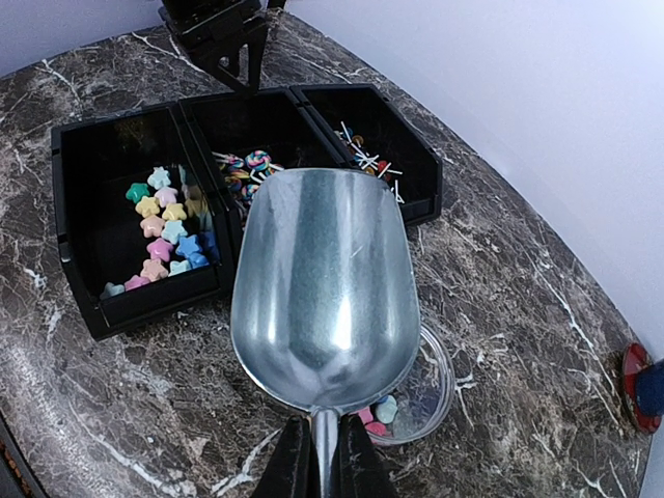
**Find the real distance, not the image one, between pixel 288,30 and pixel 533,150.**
50.8 centimetres

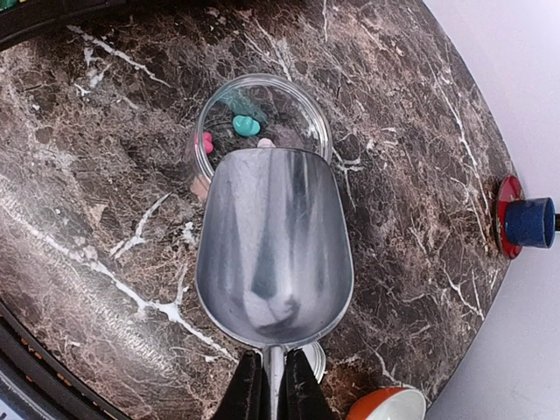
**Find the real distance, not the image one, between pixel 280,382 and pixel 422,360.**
38.1 centimetres

